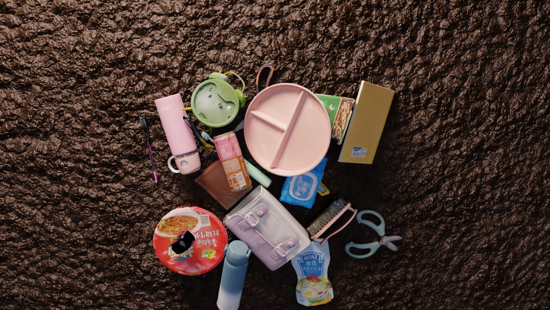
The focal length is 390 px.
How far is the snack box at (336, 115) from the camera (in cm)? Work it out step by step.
Edge pixels: (337, 96), (337, 144)
Real size parallel to the image plane ≈ 12.3 cm
Apparent size = 144 - 96 = 48 px
Distance = focal length · real size / apparent size = 390 · 12.3 / 48 = 99.9 cm
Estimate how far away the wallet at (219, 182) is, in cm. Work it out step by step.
Edge pixels: (208, 166), (241, 197)
Real size parallel to the image plane ≈ 12.3 cm
Apparent size = √((241 - 208)² + (197 - 166)²) = 45 px
Distance = focal length · real size / apparent size = 390 · 12.3 / 45 = 106.6 cm
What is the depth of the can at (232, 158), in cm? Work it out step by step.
Edge pixels: (223, 133), (242, 190)
Real size parallel to the image plane ≈ 15.0 cm
Apparent size = √((242 - 223)² + (190 - 133)²) = 60 px
Distance = focal length · real size / apparent size = 390 · 15.0 / 60 = 97.5 cm
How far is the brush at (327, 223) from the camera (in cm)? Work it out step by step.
Edge pixels: (312, 240), (350, 203)
Real size parallel to the image plane ≈ 14.6 cm
Apparent size = √((350 - 312)² + (240 - 203)²) = 53 px
Distance = focal length · real size / apparent size = 390 · 14.6 / 53 = 107.4 cm
